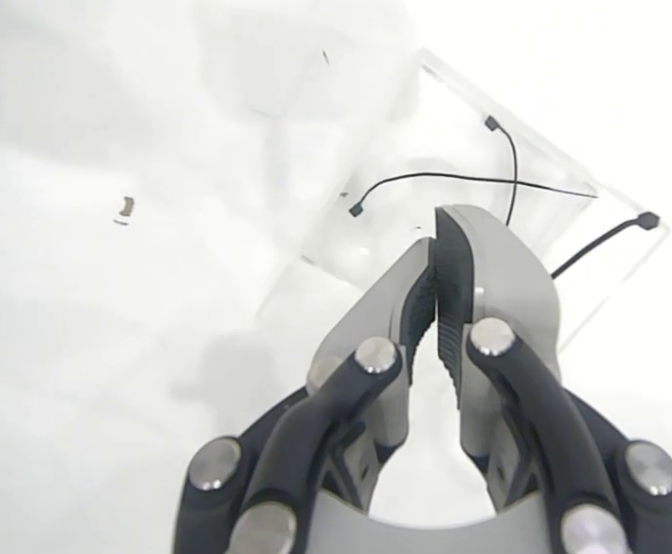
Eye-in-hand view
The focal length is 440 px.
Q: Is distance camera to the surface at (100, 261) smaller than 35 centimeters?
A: yep
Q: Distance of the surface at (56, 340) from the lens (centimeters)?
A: approx. 20.6 centimeters
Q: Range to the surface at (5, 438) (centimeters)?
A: approx. 23.4 centimeters
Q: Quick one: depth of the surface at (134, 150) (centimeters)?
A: approx. 16.5 centimeters
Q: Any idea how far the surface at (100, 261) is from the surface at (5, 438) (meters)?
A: approx. 0.101 meters
